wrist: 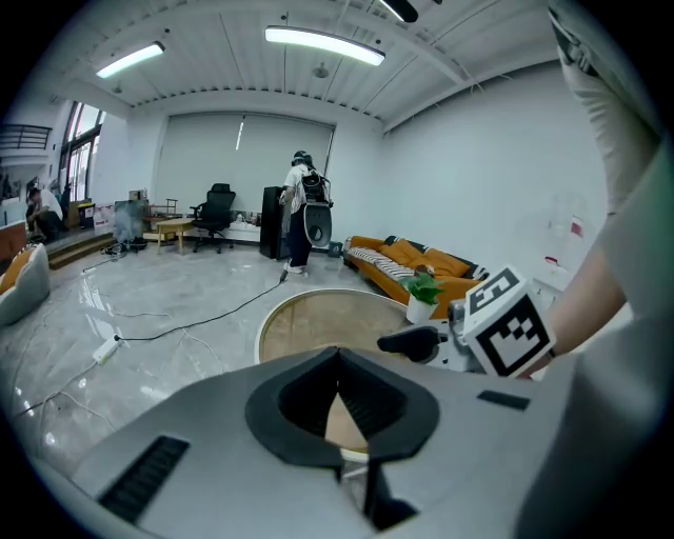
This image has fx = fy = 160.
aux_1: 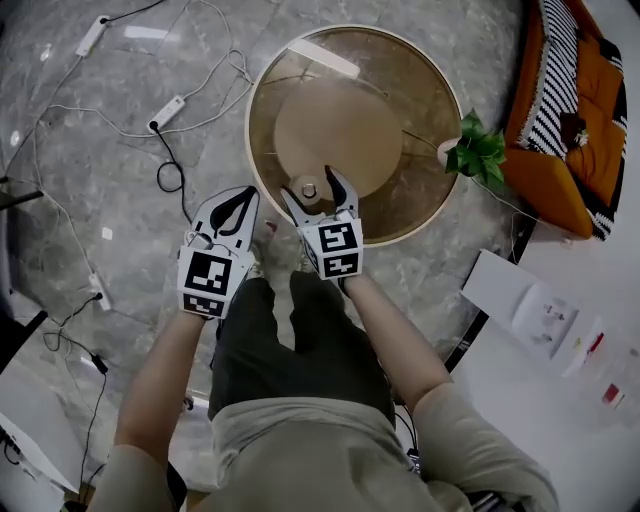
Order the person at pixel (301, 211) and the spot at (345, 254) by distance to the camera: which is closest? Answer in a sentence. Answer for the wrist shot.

The person at pixel (301, 211) is closer.

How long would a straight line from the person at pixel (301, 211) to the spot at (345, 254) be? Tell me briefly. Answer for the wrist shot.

Straight line: 3.9 feet.

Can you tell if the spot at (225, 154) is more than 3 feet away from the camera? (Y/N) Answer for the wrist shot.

Y

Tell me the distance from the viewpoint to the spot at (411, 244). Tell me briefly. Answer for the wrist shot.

Close to 6.8 feet.

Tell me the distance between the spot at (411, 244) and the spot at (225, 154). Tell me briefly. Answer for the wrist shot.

Best guess: 12.2 feet.

